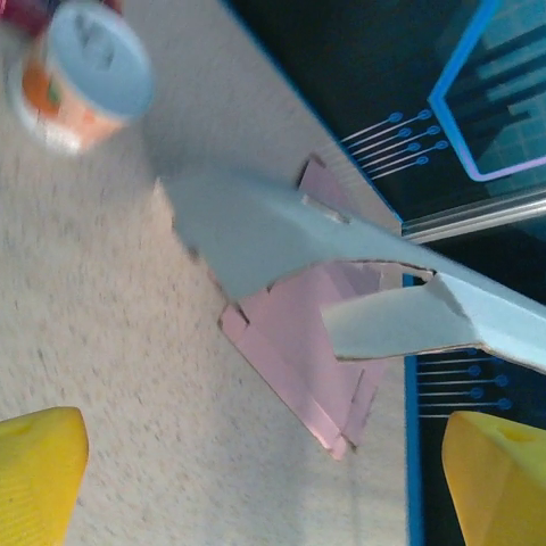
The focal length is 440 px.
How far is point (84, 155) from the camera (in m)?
0.33
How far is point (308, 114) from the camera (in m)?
0.64
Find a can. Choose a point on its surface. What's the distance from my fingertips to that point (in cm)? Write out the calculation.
Where the fingertips would meet: at (264, 435), depth ≈ 9.3 cm
Can: at (82, 84), depth ≈ 26.8 cm
Ahead = object depth - fingertip depth = 26.8 - 9.3 = 17.5 cm
Right of the fingertips ≈ -10.9 cm
Down from the fingertips ≈ -14.9 cm
Total distance = √(ahead² + right² + down²) = √(17.5² + (-10.9)² + (-14.9)²) = 25.4 cm
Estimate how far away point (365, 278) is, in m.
0.67
